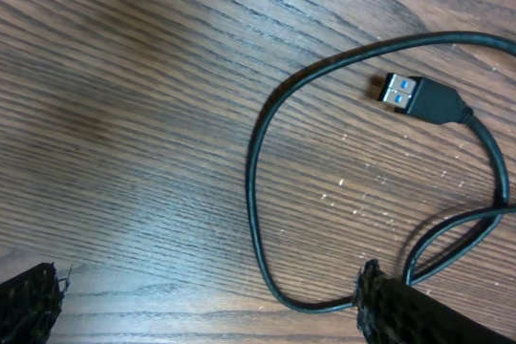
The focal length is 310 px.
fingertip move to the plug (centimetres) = 8.8 to the right, 4.4 up and 5.7 forward
